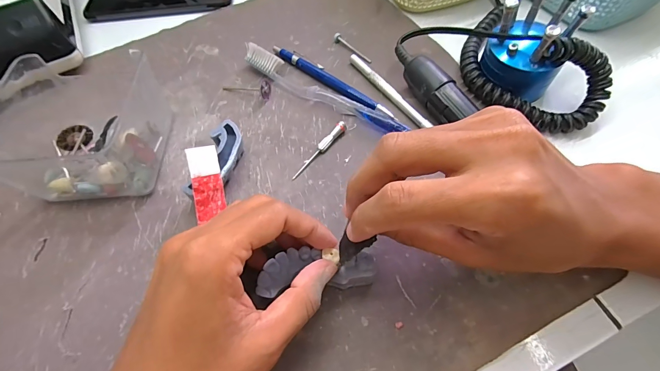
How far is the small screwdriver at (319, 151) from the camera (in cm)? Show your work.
Edges: (345, 123), (292, 179)
Physical span across the line of sight ≈ 6.0 cm
Span in the image = √((345 − 292)² + (179 − 123)²) = 77 px
Focal length ≈ 330 px
Distance from the camera = focal length × physical span ÷ span in the image = 330 × 6.0 ÷ 77 = 25.7 cm
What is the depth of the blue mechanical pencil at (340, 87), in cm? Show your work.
Edges: (273, 46), (394, 118)
Physical span across the line of sight ≈ 12.3 cm
Span in the image = √((394 − 273)² + (118 − 46)²) = 141 px
Distance from the camera = focal length × physical span ÷ span in the image = 330 × 12.3 ÷ 141 = 28.8 cm
